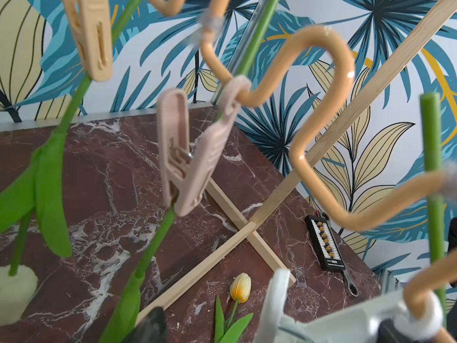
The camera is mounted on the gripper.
Measure how far the yellow tulip at (240, 288) is from the gripper's fingertips. Answer in centimeters. Round it. Number only. 37
